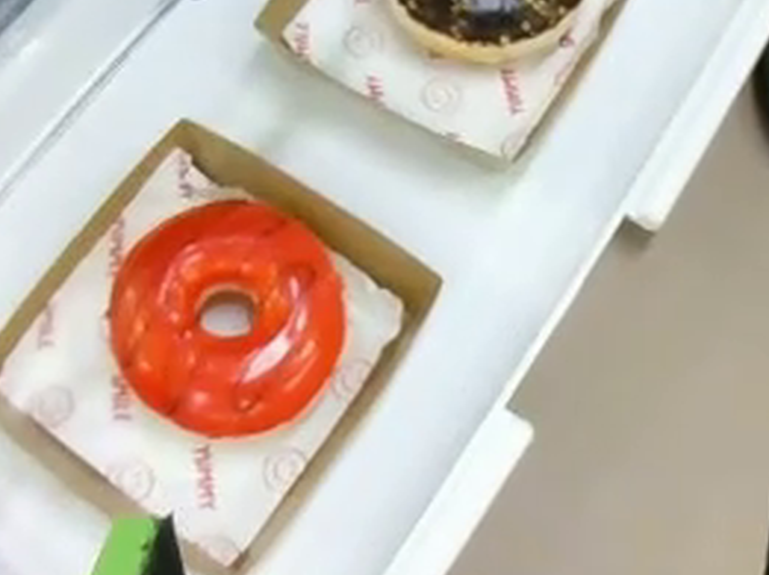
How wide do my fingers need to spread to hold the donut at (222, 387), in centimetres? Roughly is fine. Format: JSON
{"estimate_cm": 9}
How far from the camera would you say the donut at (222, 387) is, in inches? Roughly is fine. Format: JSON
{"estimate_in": 15}
